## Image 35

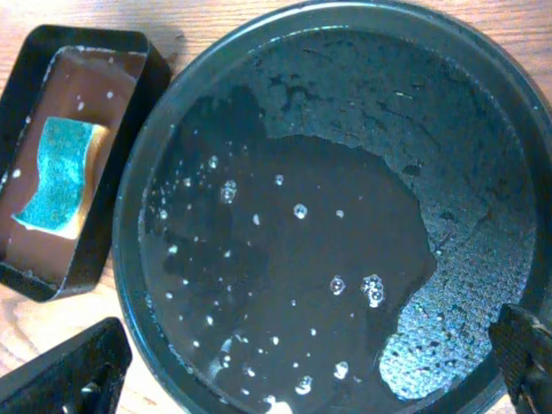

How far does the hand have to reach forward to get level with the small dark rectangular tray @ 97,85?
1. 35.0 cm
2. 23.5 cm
1
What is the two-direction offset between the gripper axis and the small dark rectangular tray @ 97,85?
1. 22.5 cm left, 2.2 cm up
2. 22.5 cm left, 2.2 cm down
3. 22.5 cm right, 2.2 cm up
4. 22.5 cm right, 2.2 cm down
1
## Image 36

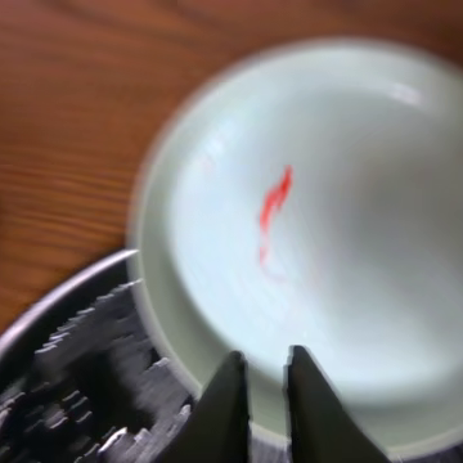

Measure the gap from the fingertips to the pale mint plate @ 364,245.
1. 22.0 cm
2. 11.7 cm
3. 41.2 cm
2
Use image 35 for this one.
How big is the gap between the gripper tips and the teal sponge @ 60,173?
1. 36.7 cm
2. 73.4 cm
1
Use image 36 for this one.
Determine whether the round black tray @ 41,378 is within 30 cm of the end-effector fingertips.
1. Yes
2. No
1
